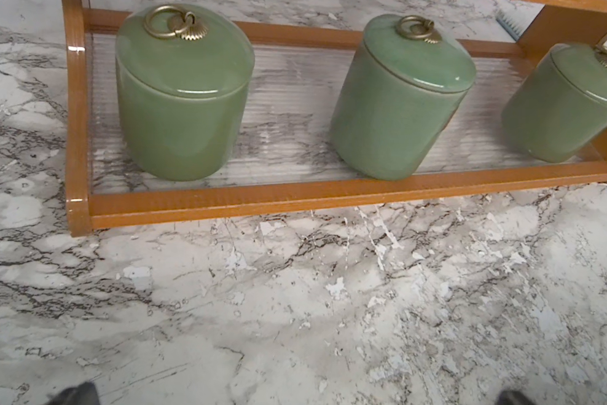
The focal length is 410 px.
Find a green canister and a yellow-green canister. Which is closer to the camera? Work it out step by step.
Green canister: pixel (574, 93), depth ≈ 33.1 cm
Yellow-green canister: pixel (411, 72), depth ≈ 25.2 cm
Depths: 25.2 < 33.1
Closer: yellow-green canister
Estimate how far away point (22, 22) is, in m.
0.332
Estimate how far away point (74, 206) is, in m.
0.221
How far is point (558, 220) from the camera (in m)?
0.370
